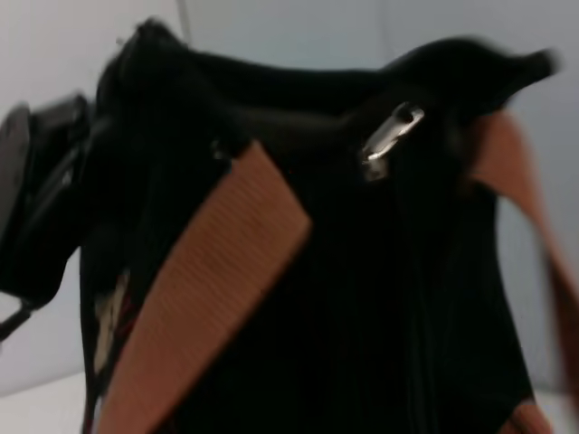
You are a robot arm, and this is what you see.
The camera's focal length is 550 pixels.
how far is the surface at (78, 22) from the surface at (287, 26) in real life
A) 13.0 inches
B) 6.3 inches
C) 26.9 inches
A)
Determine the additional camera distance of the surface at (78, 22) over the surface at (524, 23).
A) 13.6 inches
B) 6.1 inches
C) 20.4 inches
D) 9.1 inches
A)
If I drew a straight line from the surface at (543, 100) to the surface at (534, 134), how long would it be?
1.1 inches
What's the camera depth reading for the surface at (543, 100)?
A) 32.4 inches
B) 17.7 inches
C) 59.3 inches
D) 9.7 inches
B)
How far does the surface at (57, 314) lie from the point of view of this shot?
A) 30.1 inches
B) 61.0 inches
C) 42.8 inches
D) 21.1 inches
A)
